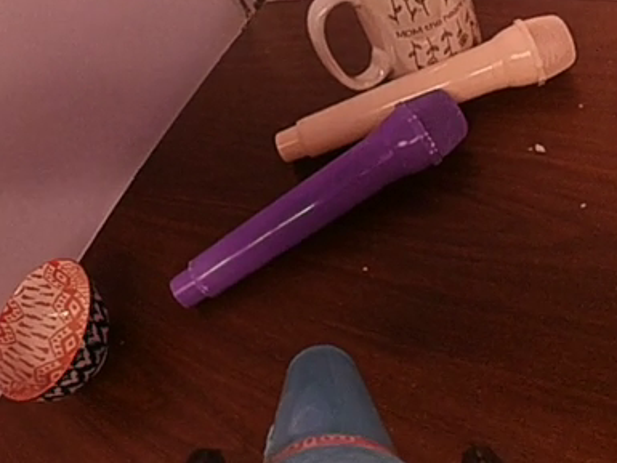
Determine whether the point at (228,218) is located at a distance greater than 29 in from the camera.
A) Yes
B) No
B) No
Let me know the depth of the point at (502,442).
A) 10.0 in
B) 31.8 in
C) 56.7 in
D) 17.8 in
A) 10.0 in
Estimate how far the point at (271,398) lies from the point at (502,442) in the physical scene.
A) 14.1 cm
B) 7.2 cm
A) 14.1 cm
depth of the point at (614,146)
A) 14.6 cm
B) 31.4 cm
B) 31.4 cm
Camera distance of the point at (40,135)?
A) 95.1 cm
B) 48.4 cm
B) 48.4 cm
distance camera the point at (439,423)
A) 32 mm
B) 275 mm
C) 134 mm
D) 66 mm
B) 275 mm
